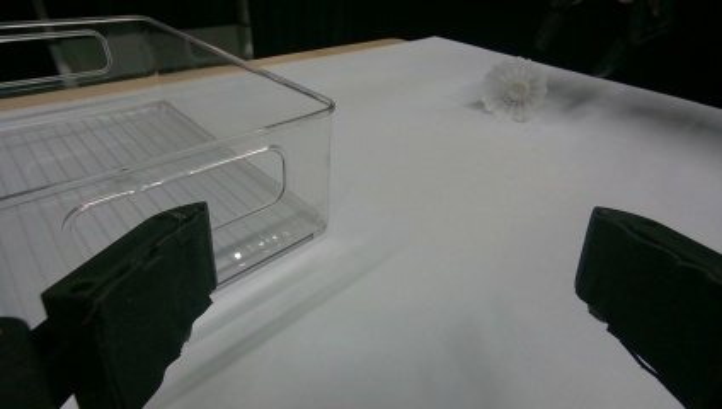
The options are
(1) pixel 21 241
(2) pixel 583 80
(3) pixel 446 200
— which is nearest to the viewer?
(1) pixel 21 241

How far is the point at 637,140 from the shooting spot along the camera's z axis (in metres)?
0.38

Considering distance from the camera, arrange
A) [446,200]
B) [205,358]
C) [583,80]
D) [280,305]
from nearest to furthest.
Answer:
[205,358], [280,305], [446,200], [583,80]

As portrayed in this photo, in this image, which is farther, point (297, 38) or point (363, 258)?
point (297, 38)

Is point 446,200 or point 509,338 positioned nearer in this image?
point 509,338

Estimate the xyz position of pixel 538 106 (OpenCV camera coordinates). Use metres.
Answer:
(0.189, -0.105, 0.392)

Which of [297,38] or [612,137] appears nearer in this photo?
[612,137]

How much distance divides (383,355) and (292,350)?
0.132 feet

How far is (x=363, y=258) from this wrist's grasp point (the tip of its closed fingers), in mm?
100

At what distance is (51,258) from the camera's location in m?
0.12

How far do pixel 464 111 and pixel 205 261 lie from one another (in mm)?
376

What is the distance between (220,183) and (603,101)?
0.48 m

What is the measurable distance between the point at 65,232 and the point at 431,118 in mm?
329

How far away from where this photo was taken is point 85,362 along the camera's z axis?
0.180 ft

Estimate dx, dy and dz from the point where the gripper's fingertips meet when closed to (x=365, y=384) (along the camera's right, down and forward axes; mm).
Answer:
(-8, 66, 37)

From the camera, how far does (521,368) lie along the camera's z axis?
0.527 feet

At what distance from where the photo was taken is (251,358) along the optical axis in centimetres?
15.5

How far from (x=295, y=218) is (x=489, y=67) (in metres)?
0.48

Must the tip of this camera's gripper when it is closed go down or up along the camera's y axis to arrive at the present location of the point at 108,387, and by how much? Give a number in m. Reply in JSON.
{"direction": "down", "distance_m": 0.021}

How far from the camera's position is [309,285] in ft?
0.62

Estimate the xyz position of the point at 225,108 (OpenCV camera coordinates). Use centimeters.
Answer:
(-9.9, -7.0, 26.9)

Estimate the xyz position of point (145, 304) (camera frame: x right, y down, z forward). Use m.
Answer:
(-0.037, 0.017, 0.064)

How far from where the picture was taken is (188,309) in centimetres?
7.7

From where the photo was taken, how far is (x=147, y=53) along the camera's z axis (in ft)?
1.10

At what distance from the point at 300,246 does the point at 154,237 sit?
0.14m

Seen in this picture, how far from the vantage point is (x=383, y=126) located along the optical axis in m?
0.36

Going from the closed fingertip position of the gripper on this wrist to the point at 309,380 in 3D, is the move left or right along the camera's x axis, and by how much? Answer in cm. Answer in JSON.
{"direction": "left", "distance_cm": 3.1}
